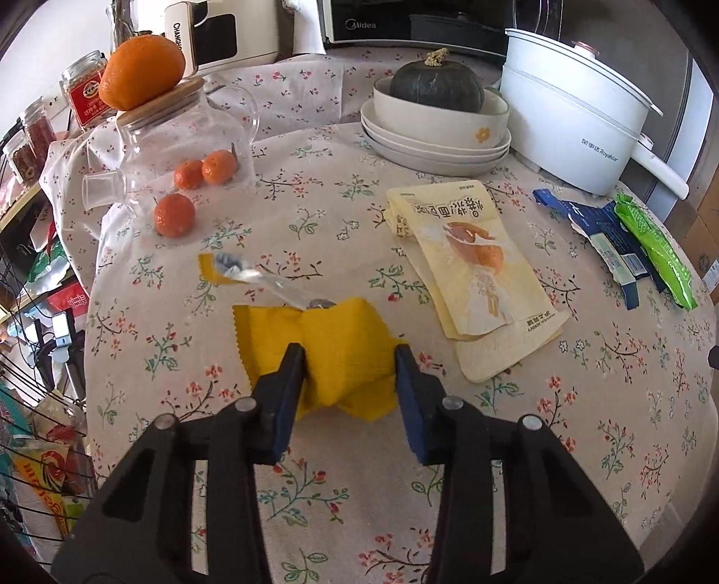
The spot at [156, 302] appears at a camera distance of 17.8 centimeters.
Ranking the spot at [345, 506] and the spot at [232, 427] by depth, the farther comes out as the spot at [345, 506].
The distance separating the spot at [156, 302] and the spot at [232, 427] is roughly 16.4 centimeters.
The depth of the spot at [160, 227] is 20.5 centimeters.
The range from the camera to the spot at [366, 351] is 10.8 centimeters.
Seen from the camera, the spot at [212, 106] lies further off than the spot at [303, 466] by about 16.9 centimeters.
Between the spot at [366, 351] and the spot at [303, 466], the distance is 7.4 centimeters.
